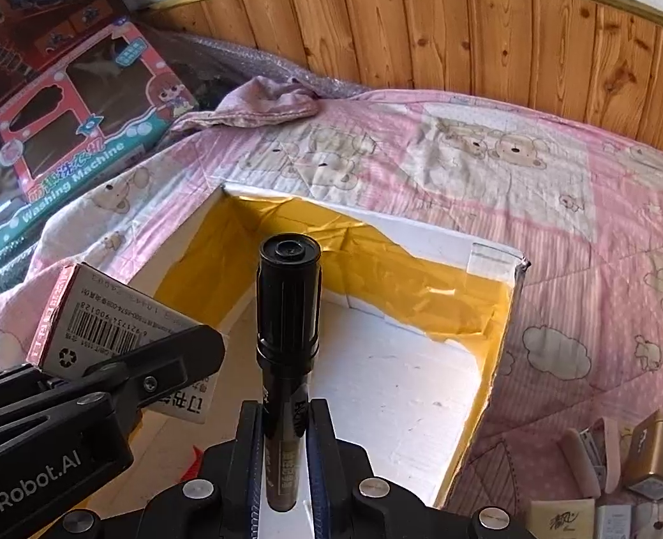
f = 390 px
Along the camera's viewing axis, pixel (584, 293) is 0.323 m out.
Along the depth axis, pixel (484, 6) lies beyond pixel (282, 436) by 0.317 m.
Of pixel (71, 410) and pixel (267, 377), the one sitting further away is pixel (267, 377).
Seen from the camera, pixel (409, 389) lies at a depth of 0.291 m.
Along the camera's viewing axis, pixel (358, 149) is 0.514 m out.
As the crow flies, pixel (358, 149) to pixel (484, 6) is 0.290 m.
